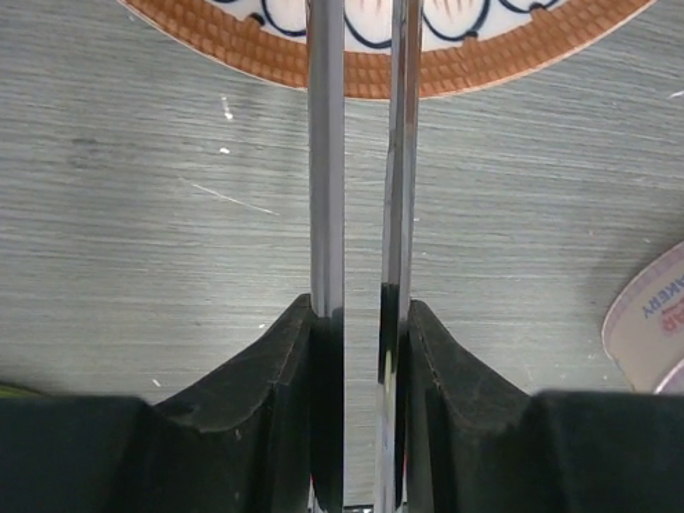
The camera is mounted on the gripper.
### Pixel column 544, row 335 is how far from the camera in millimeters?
314 mm from the camera.

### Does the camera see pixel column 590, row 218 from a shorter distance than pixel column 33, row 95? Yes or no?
no

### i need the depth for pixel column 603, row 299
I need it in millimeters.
Depth: 299 mm.

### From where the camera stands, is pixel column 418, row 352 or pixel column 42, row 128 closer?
That's pixel column 418, row 352.

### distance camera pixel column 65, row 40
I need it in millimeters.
Looks like 170 mm.

